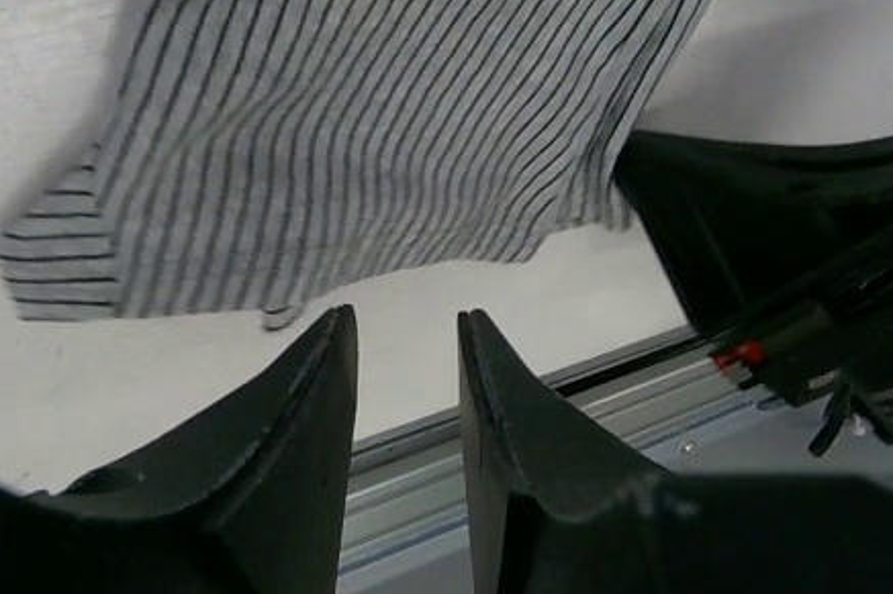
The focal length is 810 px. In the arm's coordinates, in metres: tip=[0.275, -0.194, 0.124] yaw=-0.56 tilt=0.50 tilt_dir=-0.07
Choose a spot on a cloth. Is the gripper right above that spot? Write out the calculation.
Cloth: at (424, 17)
Where the gripper would land: (256, 76)
Gap right in the picture ≈ 0.051 m
Gap up in the picture ≈ 0.009 m
Picture right, in the arm's axes = (cos(yaw), sin(yaw)) = (cos(-0.56), sin(-0.56)) = (0.847, -0.531)
Picture up, in the arm's axes = (-sin(yaw), cos(yaw)) = (0.531, 0.847)
Move = gap right × picture right + gap up × picture up = 0.051 × (0.847, -0.531) + 0.009 × (0.531, 0.847) = (0.048, -0.019) m
Goal = tip + move = (0.275, -0.194) + (0.048, -0.019) = (0.323, -0.213) m
Length of the move = √(0.048² + (-0.019)²) = 0.052 m
Lined up (within 0.02 m)? 0.052 ≥ 0.02, so no
